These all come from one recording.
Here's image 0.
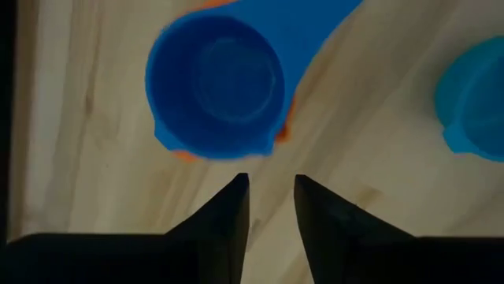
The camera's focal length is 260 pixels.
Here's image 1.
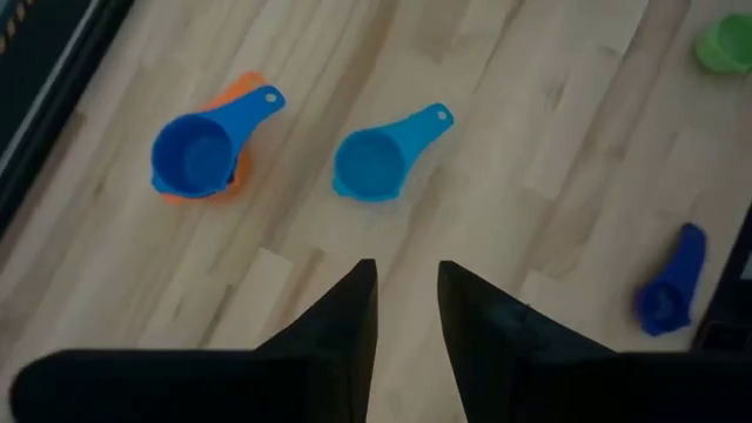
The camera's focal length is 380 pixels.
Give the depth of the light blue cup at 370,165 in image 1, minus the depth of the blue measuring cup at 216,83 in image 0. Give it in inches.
8.6
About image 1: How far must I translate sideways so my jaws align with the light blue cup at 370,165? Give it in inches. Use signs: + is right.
-0.8
